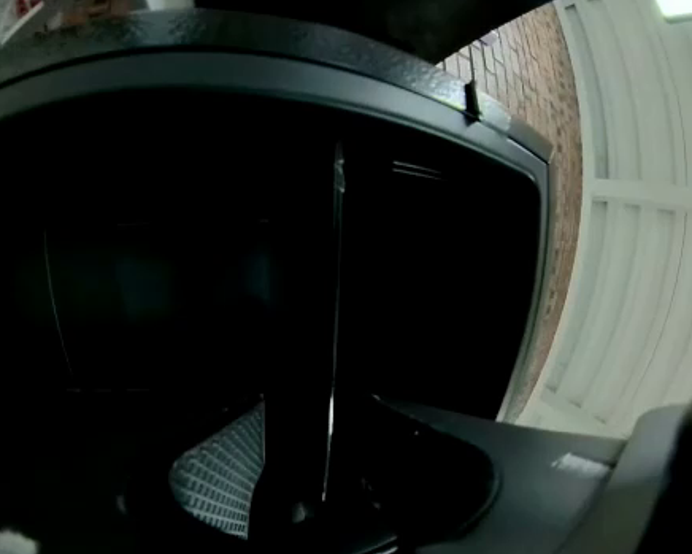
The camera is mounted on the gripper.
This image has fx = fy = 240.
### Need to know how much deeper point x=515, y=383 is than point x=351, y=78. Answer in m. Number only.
0.091

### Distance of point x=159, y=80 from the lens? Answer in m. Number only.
0.052

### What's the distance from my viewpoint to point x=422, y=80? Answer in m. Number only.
0.099

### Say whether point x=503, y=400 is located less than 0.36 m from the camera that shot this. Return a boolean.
true

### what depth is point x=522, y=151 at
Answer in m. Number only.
0.128

